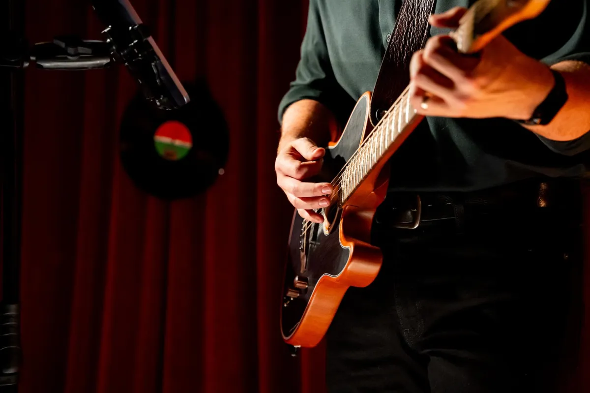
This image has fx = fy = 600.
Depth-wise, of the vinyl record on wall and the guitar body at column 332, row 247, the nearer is the guitar body.
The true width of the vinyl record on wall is 12.3 in.
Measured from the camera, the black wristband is 25.0 in away.
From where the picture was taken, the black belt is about 33.2 in away.
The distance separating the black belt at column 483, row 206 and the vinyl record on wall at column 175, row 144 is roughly 42.5 in.
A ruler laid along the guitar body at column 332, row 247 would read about 16.3 in.
